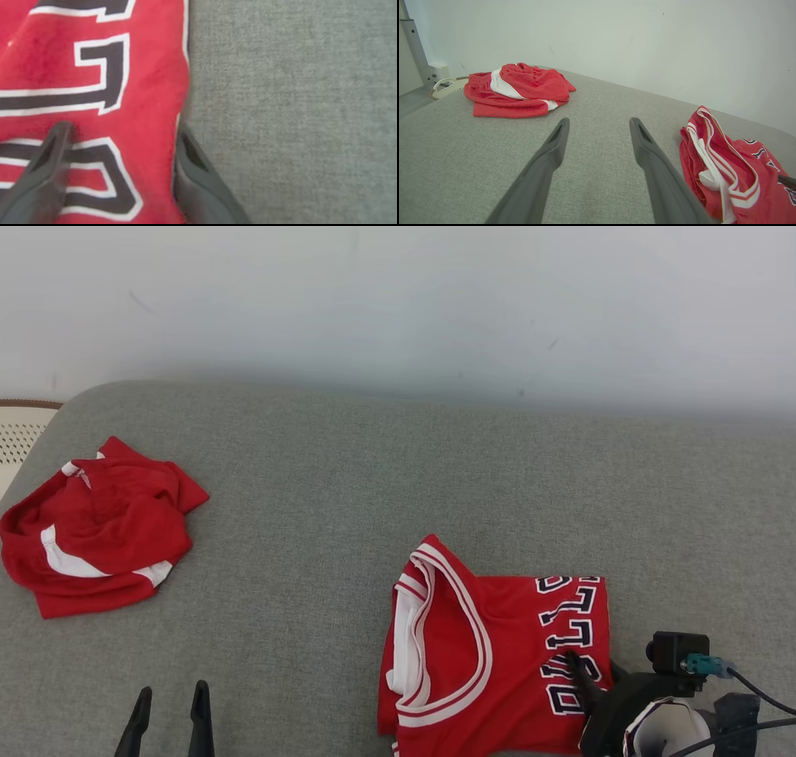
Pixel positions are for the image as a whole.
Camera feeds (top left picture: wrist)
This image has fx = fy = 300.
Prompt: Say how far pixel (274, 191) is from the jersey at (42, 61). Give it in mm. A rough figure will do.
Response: That's roughly 77 mm.

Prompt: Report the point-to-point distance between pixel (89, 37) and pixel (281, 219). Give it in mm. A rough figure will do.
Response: That's roughly 77 mm.

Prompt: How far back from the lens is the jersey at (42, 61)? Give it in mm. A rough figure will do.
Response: About 88 mm.

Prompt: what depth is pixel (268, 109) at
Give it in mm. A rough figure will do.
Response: I'd say 96 mm.

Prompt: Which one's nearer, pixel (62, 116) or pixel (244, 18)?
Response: Pixel (62, 116).

